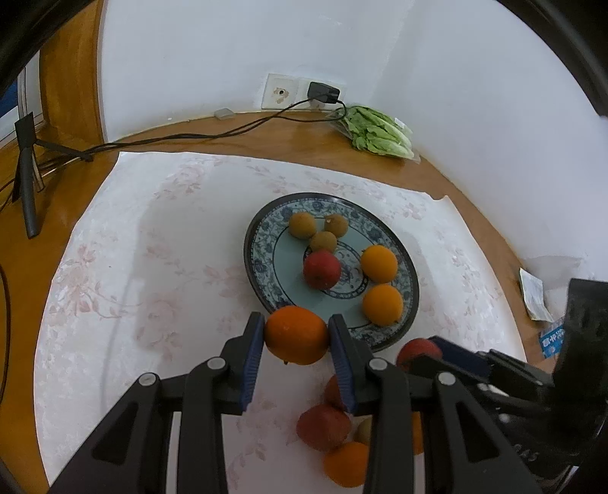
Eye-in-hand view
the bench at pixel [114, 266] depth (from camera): 157 mm
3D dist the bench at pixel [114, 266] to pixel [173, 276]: 59 mm
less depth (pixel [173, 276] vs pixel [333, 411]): Pixel [333, 411]
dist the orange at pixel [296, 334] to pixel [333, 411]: 67 mm
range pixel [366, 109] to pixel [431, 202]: 263 mm
